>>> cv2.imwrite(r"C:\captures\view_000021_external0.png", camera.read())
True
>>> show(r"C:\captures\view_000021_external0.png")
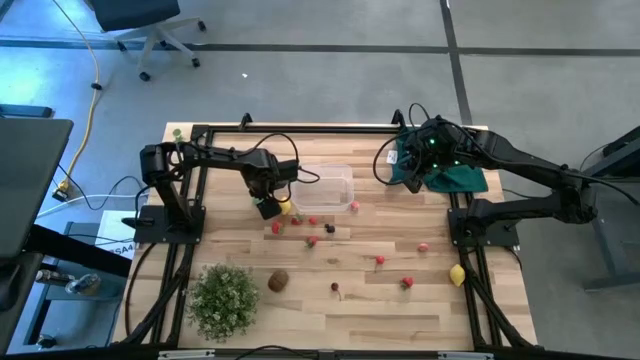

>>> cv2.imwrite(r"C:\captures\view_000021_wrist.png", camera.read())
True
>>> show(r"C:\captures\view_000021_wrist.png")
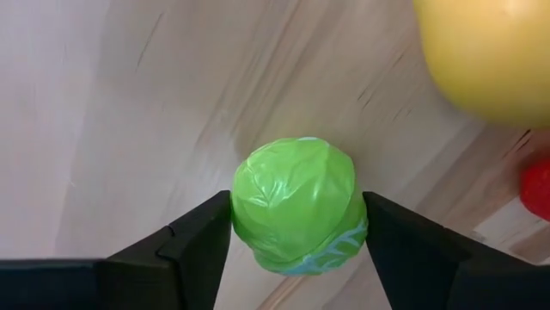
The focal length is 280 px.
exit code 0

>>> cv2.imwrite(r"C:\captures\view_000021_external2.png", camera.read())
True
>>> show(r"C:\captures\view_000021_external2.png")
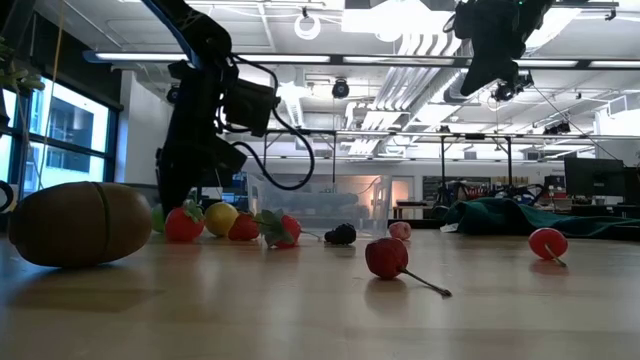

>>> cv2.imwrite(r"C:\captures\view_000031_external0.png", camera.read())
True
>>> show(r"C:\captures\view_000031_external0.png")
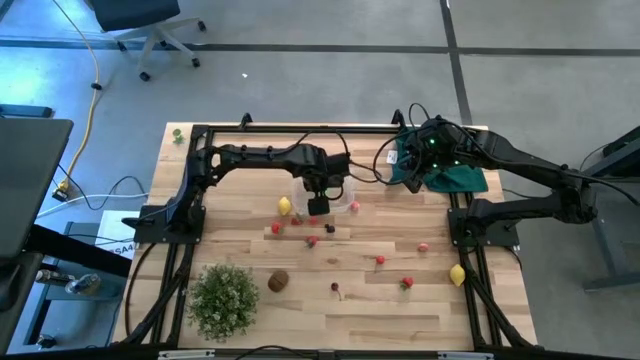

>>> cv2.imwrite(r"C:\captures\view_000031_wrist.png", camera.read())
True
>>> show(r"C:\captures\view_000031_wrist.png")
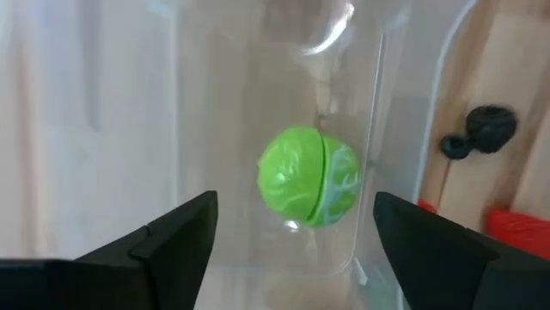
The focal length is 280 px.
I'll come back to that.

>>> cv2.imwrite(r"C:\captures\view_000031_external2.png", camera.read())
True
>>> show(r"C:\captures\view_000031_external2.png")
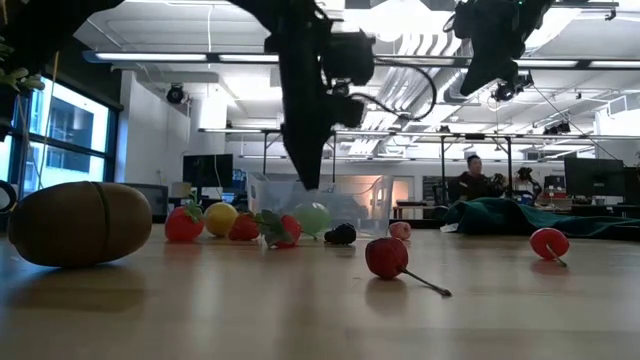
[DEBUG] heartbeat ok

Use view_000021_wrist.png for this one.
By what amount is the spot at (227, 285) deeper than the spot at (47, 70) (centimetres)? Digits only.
5.6
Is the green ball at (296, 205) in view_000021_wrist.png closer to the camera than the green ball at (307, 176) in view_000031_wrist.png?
yes
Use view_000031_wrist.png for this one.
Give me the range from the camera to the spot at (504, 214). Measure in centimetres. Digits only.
16.7
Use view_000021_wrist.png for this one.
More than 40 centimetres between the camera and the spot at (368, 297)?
no
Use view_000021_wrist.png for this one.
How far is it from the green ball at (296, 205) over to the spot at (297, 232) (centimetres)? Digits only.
0.8
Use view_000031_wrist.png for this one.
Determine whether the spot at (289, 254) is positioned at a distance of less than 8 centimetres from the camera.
no
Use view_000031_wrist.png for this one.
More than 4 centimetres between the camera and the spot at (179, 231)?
yes
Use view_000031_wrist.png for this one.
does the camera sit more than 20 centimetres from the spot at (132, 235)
no
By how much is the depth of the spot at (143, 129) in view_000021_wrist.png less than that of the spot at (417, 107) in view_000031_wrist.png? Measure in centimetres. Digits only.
4.9
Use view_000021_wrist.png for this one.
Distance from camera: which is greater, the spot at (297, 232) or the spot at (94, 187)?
spot at (94, 187)
